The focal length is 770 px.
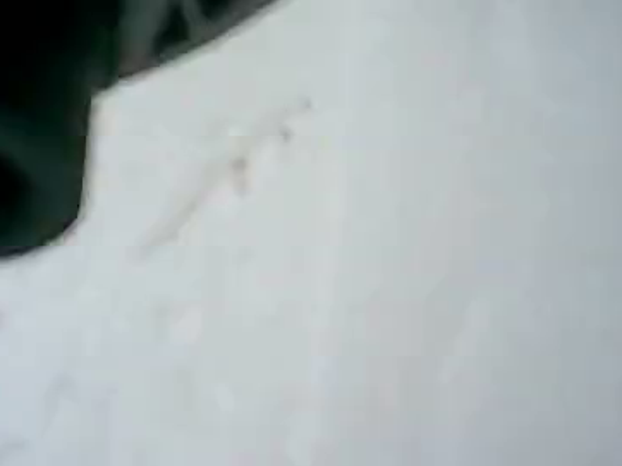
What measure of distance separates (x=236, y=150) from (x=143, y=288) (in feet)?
0.153

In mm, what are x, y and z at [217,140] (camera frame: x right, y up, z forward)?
(-26, 25, 215)

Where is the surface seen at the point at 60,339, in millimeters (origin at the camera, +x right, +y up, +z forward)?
(-71, -30, 217)

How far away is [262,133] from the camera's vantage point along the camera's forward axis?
0.707 ft

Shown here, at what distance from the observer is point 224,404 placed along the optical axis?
22.4 cm

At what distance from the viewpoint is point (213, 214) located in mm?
217

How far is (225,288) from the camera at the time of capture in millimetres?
220

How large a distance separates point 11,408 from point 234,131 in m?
0.102

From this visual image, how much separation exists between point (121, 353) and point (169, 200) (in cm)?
4.6

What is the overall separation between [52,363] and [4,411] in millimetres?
20

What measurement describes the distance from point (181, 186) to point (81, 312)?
4.6cm

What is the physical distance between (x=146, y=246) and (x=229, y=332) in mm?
34

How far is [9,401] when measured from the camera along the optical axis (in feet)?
0.713

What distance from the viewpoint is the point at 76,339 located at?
21.7 centimetres

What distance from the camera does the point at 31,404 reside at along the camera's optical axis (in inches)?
8.59

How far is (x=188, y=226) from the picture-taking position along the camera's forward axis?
0.711 feet

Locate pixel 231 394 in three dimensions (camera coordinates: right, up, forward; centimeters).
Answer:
(-2.4, -4.8, 22.4)

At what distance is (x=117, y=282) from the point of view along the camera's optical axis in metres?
0.216
